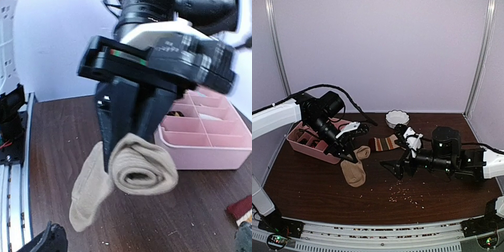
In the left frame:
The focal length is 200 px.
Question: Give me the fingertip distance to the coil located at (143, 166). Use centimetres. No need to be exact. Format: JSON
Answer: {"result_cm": 5}

